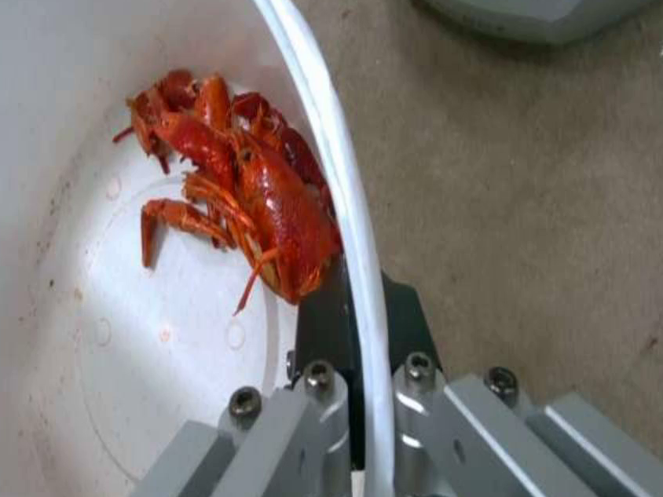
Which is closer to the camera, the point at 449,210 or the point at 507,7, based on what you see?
the point at 507,7

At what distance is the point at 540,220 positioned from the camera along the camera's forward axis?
0.68 meters

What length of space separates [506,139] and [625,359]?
332 mm

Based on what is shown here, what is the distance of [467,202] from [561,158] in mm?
159

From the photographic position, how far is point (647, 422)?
62.1 cm

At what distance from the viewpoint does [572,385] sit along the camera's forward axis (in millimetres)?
664

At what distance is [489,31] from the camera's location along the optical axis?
65.9cm

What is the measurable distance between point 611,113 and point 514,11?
221 millimetres

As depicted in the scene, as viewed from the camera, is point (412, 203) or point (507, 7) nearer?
point (507, 7)

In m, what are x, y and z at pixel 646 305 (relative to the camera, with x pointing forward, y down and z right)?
(0.617, 0.067, 0.498)

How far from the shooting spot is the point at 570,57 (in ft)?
2.16

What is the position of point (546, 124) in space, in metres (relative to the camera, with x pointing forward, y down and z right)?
(0.672, -0.161, 0.372)

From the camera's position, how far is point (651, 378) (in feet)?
2.02

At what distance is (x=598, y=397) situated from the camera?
2.125 ft

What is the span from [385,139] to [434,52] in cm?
15.4

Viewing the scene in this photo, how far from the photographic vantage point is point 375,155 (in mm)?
805

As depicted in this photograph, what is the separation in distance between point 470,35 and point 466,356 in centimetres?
45.4

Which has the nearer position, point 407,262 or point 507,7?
point 507,7

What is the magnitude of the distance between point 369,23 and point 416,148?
0.744 feet

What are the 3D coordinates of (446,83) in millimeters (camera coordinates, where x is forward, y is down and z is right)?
(740, -237, 220)

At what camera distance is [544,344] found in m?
0.68
